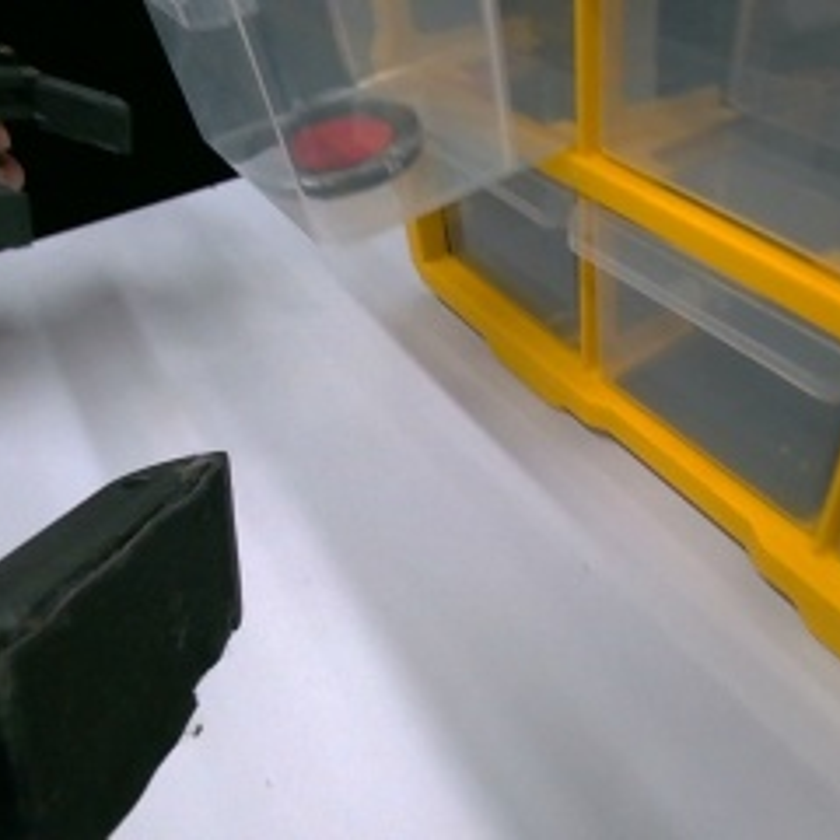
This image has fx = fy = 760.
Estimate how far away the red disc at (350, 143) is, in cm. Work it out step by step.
Physical size: about 2.8 cm
Edge pixels: (292, 143), (390, 143)
Size in the image = 390 - 292 = 98 px
Distance from the camera = focal length * physical size / size in the image = 760 * 2.8 / 98 = 21.7 cm
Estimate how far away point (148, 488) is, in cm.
7.9
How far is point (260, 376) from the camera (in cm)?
37.3
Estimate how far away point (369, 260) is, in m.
0.442
